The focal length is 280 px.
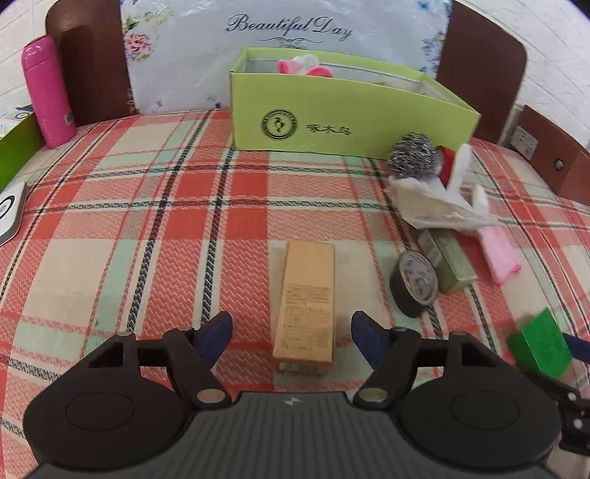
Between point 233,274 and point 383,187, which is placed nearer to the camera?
point 233,274

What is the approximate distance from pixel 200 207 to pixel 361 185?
0.148 metres

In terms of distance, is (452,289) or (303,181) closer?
(452,289)

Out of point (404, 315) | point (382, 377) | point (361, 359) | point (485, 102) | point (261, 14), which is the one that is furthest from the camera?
point (485, 102)

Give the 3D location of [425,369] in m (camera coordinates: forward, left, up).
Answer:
(0.140, -0.081, -0.072)

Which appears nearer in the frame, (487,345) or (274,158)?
(487,345)

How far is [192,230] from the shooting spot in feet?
0.664

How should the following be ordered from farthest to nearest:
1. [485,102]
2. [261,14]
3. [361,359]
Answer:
[485,102] → [261,14] → [361,359]

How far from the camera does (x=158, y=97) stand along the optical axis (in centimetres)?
33.9

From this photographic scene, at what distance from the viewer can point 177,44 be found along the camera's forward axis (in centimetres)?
27.7

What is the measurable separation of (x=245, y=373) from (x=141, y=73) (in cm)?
41.6

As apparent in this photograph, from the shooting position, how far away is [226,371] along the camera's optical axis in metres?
0.140

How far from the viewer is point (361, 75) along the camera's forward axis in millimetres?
334

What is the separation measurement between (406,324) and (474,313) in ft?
0.219

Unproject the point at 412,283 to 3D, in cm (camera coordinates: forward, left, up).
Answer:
(16.5, -7.9, -2.2)

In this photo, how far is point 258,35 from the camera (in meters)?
0.287

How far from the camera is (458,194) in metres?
0.256

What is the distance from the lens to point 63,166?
0.811ft

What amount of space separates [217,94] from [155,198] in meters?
0.230

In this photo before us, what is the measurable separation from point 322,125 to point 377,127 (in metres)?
0.058

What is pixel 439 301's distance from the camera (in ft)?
0.585

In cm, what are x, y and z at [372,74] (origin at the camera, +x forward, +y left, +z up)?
(33.2, -12.1, 25.9)

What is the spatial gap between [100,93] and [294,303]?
44.8 centimetres
